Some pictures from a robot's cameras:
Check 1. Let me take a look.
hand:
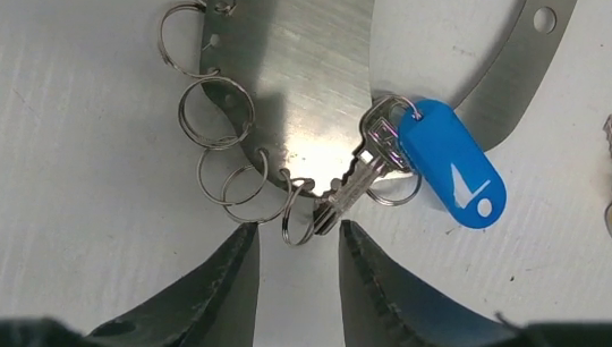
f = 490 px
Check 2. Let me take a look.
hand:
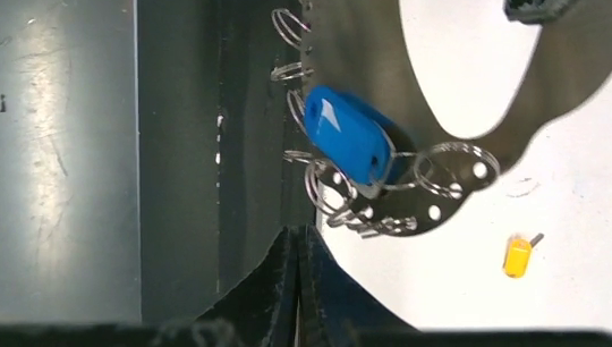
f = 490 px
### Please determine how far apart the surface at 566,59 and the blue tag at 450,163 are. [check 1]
6.4 cm.

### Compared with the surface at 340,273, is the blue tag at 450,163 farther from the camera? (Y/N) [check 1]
Y.

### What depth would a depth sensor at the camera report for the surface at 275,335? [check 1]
17.4 cm.

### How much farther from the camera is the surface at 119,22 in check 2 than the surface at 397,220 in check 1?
20.9 cm.

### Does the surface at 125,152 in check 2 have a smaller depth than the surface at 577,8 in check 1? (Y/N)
N.

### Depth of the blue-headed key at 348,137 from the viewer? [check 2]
16.8 cm.

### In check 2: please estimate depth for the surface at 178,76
40.6 cm.

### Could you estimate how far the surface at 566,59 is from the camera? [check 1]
18.0 cm.

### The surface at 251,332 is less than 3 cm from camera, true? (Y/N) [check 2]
N.

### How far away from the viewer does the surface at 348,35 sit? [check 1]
16.1 cm.

